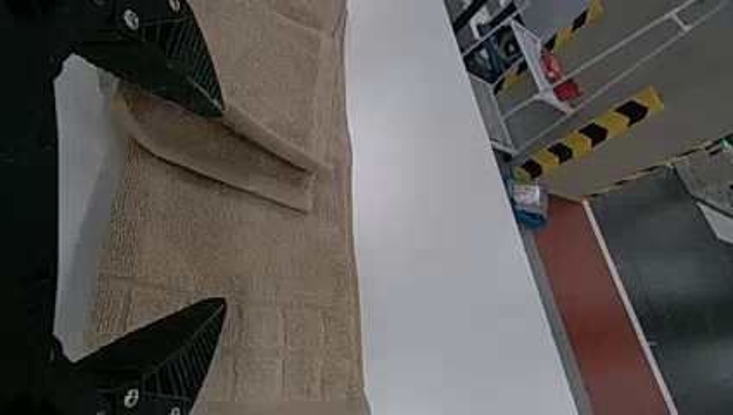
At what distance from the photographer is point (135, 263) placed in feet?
0.667

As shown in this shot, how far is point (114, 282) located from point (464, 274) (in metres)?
0.294

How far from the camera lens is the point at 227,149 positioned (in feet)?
0.869

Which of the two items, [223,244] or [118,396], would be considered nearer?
[118,396]

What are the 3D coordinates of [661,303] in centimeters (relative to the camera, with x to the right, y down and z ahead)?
(229.2, 77.4, 294.7)

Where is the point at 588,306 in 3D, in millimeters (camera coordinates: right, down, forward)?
(1287, 601, 2217)

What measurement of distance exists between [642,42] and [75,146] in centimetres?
228.5

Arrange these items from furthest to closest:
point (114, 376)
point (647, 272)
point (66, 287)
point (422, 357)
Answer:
point (647, 272), point (422, 357), point (66, 287), point (114, 376)

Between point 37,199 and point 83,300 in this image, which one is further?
point 83,300

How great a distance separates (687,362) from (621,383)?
3.737 feet

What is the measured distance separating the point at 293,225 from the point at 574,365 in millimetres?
2083

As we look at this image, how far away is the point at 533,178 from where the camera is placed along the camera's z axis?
230.8cm

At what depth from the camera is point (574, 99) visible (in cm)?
204.2

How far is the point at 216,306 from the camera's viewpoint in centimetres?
18.2

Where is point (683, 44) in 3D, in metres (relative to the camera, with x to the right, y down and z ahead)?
(1.389, -0.722, 1.661)

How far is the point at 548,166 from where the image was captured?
2.204 metres

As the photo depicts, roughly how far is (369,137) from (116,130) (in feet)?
0.716

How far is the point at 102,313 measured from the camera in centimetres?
18.7

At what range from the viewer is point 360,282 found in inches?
11.84

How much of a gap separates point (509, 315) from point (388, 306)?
0.159 metres

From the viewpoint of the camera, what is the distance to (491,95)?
2.457m

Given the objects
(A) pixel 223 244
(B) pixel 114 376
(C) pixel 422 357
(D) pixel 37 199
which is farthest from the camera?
(C) pixel 422 357

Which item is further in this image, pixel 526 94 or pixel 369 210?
pixel 526 94
